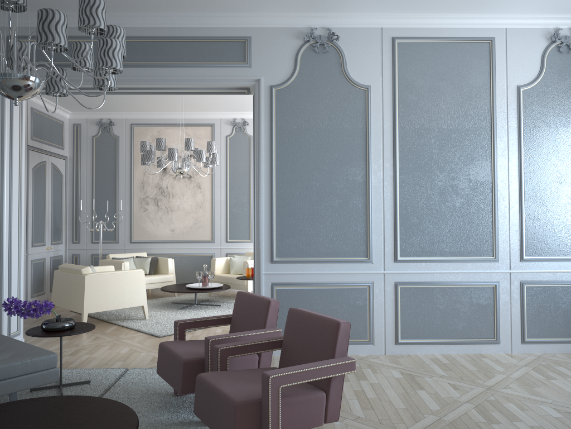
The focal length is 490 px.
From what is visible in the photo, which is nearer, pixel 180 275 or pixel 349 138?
pixel 349 138

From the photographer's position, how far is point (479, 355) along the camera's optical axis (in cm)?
395

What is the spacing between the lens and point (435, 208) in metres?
4.03

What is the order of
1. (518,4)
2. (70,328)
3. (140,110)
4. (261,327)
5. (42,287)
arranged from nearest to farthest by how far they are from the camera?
1. (261,327)
2. (70,328)
3. (518,4)
4. (42,287)
5. (140,110)

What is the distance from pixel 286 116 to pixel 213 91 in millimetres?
701

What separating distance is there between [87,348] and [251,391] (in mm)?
2643

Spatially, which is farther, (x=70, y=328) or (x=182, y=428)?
(x=70, y=328)

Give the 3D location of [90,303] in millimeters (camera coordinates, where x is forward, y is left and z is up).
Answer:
(4965, 1957, -980)

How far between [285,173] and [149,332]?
2117mm

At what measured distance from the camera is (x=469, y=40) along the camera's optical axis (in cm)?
406

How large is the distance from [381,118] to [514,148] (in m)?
1.12

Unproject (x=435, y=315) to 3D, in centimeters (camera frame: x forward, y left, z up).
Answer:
(400, -121, -89)

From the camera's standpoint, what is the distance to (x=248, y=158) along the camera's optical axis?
25.1ft

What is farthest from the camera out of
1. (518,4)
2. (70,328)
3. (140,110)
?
(140,110)

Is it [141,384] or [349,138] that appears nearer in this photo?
[141,384]

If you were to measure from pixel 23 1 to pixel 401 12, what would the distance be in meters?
2.92

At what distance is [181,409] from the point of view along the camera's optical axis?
2.83 meters

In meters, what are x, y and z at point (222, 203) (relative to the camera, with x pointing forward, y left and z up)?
(7.63, 0.98, 0.03)

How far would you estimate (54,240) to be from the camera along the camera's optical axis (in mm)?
7158

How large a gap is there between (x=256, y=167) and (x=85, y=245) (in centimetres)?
464

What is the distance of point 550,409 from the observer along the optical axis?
283cm

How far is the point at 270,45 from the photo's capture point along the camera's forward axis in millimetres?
4038

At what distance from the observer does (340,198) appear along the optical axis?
401 cm
